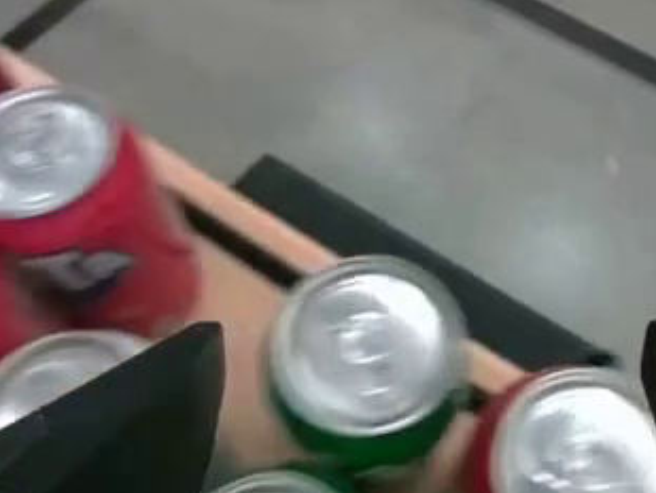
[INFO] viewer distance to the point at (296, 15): 5.3 feet
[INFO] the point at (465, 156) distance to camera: 4.7 feet
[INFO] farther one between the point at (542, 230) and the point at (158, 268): The point at (542, 230)
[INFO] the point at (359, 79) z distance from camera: 5.0 feet
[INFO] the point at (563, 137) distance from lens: 4.7 feet
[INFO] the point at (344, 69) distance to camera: 5.1 feet
